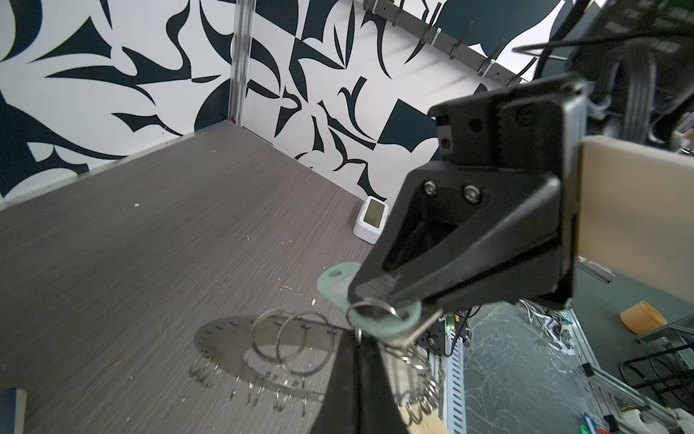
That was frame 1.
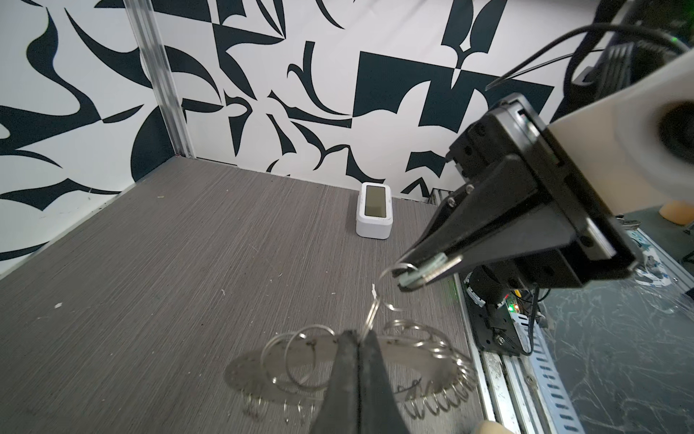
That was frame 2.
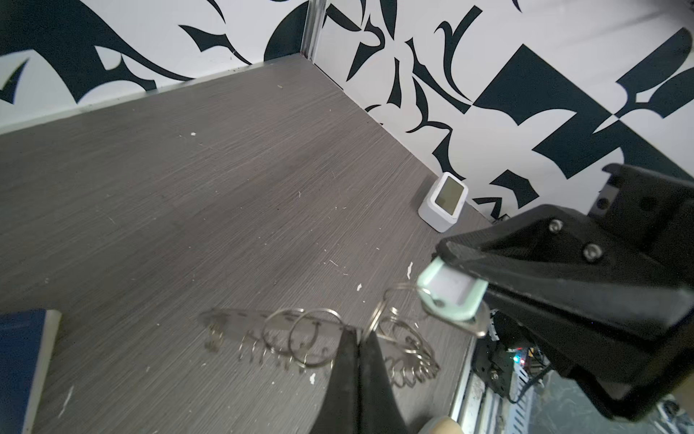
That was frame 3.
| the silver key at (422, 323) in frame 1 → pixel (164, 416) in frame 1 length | 397 mm. |
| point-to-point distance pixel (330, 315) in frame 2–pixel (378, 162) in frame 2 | 413 mm. |
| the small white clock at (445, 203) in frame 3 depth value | 529 mm. |
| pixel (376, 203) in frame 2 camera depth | 540 mm. |
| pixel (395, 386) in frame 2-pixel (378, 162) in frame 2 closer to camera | Pixel (395, 386) in frame 2. |
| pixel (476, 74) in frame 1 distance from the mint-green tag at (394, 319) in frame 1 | 679 mm. |
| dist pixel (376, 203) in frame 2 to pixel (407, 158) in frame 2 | 185 mm. |
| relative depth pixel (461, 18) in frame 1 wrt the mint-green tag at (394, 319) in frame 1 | 471 mm. |
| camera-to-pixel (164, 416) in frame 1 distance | 300 mm. |
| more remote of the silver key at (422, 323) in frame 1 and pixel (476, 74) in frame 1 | Pixel (476, 74) in frame 1. |
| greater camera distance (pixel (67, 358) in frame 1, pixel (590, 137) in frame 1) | Pixel (67, 358) in frame 1. |
